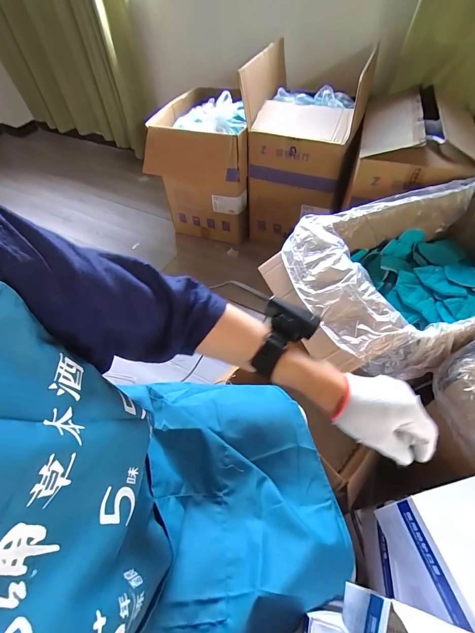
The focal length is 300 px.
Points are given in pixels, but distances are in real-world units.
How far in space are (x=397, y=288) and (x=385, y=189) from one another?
51.6 centimetres

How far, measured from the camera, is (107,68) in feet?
5.293

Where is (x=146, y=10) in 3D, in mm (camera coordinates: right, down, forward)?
(-384, -1290, 1275)

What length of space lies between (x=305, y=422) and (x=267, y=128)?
1.346 m

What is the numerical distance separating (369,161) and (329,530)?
3.711ft

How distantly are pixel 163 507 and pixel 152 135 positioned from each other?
1351 millimetres

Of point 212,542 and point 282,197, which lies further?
point 282,197

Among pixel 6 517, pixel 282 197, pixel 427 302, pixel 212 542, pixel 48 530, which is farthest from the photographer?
pixel 282 197

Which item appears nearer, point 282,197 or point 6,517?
point 6,517

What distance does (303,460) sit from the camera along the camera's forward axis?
0.572 meters

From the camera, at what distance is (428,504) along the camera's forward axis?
458 mm

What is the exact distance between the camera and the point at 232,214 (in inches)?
59.07

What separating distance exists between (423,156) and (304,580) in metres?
1.217

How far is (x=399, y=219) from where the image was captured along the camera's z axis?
94.1cm

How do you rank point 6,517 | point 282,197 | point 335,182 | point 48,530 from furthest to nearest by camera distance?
1. point 282,197
2. point 335,182
3. point 48,530
4. point 6,517

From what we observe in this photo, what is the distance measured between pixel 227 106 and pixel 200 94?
0.224m

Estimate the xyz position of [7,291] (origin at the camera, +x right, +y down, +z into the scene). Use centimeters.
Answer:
(-15.9, -1.7, 20.9)

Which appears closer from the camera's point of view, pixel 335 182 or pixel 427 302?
pixel 427 302

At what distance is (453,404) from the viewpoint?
568 mm

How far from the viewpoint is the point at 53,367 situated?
0.240 meters

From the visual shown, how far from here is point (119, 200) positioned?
1.869 metres

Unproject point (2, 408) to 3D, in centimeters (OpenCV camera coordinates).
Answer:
(-14.7, 5.7, 18.8)

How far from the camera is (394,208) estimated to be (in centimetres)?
89.6
